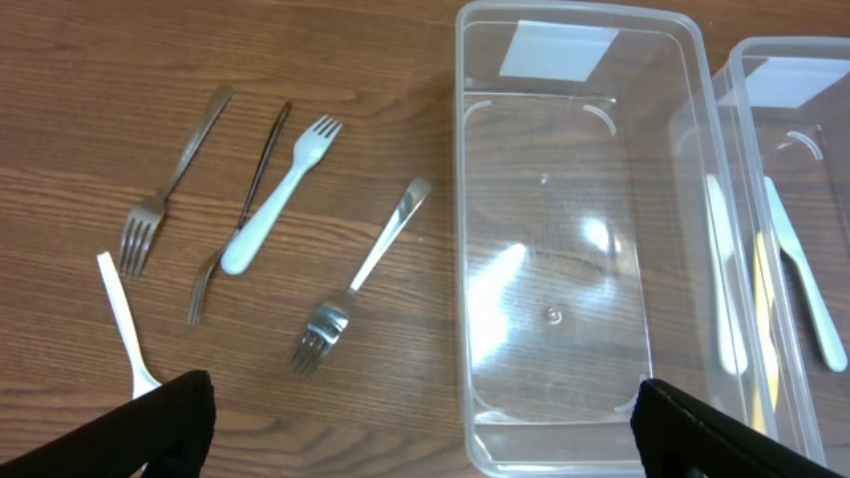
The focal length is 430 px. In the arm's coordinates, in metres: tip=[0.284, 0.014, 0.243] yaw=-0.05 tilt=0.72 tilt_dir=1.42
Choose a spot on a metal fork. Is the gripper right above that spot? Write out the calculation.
Metal fork: pixel (328, 319)
Going straight down, the gripper lands at: (395, 366)
Gap right in the image ≈ -0.053 m
Gap up in the image ≈ 0.035 m
Image right, in the arm's axes = (cos(yaw), sin(yaw)) = (cos(-0.05), sin(-0.05)) = (0.999, -0.050)
Image up, in the arm's axes = (-sin(yaw), cos(yaw)) = (0.050, 0.999)
Move = gap right × image right + gap up × image up = -0.053 × (0.999, -0.050) + 0.035 × (0.050, 0.999) = (-0.051, 0.038) m
New position = tip + move = (0.284, 0.014) + (-0.051, 0.038) = (0.233, 0.052) m
Length of the move = √((-0.051)² + 0.038²) = 0.064 m
Lined up (within 0.02 m)? 0.064 ≥ 0.02, so no
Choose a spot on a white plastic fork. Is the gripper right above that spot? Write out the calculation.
White plastic fork: pixel (314, 141)
Going straight down, the gripper lands at: (395, 366)
Gap right in the image ≈ -0.075 m
Gap up in the image ≈ 0.185 m
Image right, in the arm's axes = (cos(yaw), sin(yaw)) = (cos(-0.05), sin(-0.05)) = (0.999, -0.050)
Image up, in the arm's axes = (-sin(yaw), cos(yaw)) = (0.050, 0.999)
Move = gap right × image right + gap up × image up = -0.075 × (0.999, -0.050) + 0.185 × (0.050, 0.999) = (-0.066, 0.189) m
New position = tip + move = (0.284, 0.014) + (-0.066, 0.189) = (0.218, 0.203) m
Length of the move = √((-0.066)² + 0.189²) = 0.200 m
Lined up (within 0.02 m)? 0.200 ≥ 0.02, so no
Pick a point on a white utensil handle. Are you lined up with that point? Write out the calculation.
White utensil handle: pixel (243, 247)
Going straight down, the gripper lands at: (395, 366)
Gap right in the image ≈ -0.124 m
Gap up in the image ≈ 0.090 m
Image right, in the arm's axes = (cos(yaw), sin(yaw)) = (cos(-0.05), sin(-0.05)) = (0.999, -0.050)
Image up, in the arm's axes = (-sin(yaw), cos(yaw)) = (0.050, 0.999)
Move = gap right × image right + gap up × image up = -0.124 × (0.999, -0.050) + 0.090 × (0.050, 0.999) = (-0.119, 0.096) m
New position = tip + move = (0.284, 0.014) + (-0.119, 0.096) = (0.165, 0.110) m
Length of the move = √((-0.119)² + 0.096²) = 0.153 m
Lined up (within 0.02 m)? 0.153 ≥ 0.02, so no
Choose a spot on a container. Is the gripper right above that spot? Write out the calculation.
Container: pixel (606, 284)
Going straight down, the gripper lands at: (395, 366)
Gap right in the image ≈ 0.178 m
Gap up in the image ≈ 0.068 m
Image right, in the arm's axes = (cos(yaw), sin(yaw)) = (cos(-0.05), sin(-0.05)) = (0.999, -0.050)
Image up, in the arm's axes = (-sin(yaw), cos(yaw)) = (0.050, 0.999)
Move = gap right × image right + gap up × image up = 0.178 × (0.999, -0.050) + 0.068 × (0.050, 0.999) = (0.181, 0.059) m
New position = tip + move = (0.284, 0.014) + (0.181, 0.059) = (0.465, 0.073) m
Length of the move = √(0.181² + 0.059²) = 0.190 m
Lined up (within 0.02 m)? 0.190 ≥ 0.02, so no
